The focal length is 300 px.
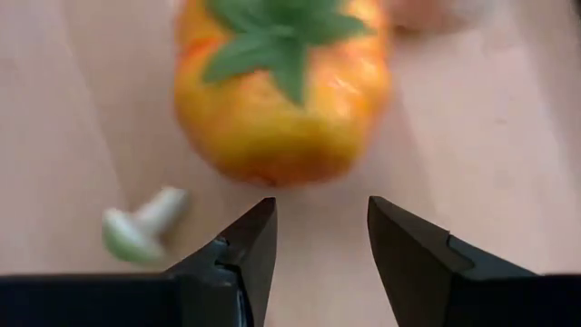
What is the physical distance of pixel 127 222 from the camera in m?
0.118

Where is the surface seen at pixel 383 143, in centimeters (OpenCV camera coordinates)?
(4.6, -1.0, 14.2)

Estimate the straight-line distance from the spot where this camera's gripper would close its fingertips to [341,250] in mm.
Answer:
43

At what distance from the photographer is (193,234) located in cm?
14.0

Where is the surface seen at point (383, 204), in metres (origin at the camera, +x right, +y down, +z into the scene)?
(0.031, 0.014, 0.097)

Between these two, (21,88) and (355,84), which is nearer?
(355,84)

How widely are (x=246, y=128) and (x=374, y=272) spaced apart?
10.3 cm

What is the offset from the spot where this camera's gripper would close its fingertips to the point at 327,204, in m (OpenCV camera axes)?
(0.008, 0.001, 0.032)

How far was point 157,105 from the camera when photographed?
139 millimetres

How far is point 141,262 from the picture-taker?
12.0 centimetres

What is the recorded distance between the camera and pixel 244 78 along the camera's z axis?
0.261ft

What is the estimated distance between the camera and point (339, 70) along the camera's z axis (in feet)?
0.265

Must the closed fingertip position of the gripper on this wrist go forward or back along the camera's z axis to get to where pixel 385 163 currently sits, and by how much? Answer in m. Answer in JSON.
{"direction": "forward", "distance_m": 0.033}

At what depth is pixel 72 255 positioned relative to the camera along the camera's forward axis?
0.138 metres

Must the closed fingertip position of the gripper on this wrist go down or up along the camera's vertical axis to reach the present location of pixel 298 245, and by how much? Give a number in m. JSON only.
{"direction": "down", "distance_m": 0.021}

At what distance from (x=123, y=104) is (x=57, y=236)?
0.069m

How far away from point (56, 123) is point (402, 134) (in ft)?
0.537

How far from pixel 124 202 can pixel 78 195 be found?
2.2 centimetres

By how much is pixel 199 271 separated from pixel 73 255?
4.58 inches

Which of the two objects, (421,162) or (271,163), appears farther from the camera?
(421,162)

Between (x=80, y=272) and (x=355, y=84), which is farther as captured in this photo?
(x=80, y=272)

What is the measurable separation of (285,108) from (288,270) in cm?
9.1

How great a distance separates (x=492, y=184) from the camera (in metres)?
0.144

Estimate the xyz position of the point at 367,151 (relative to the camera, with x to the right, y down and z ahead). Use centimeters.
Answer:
(3.8, -0.6, 14.2)

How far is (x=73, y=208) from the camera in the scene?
0.138m
